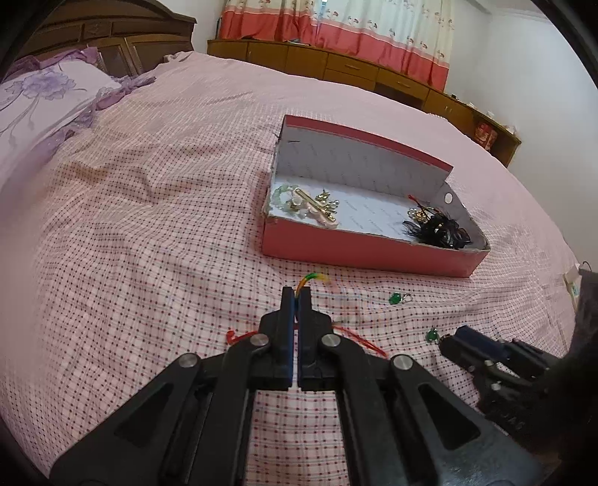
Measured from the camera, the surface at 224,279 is 168 mm away.
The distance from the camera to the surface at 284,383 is 64 mm.
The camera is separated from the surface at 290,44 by 1545 mm.
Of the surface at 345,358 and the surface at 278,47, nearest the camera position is the surface at 345,358.
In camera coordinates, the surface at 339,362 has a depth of 67 mm.
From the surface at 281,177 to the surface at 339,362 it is 277 mm.
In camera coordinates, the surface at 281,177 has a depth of 311 mm.
